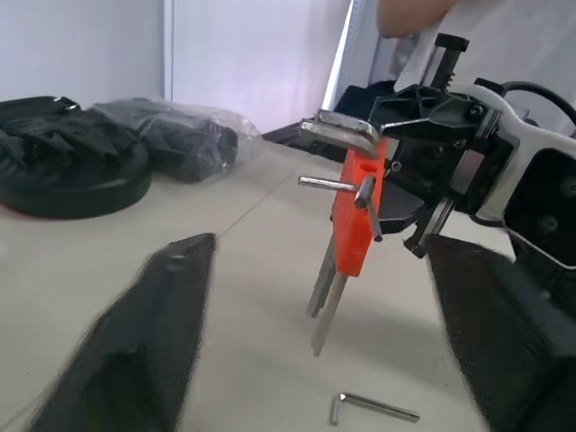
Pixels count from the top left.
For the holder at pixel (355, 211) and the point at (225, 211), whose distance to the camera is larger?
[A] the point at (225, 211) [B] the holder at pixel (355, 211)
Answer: [A] the point at (225, 211)
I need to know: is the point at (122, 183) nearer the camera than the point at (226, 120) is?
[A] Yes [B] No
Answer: [A] Yes
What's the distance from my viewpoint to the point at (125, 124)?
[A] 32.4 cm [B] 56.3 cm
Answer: [B] 56.3 cm
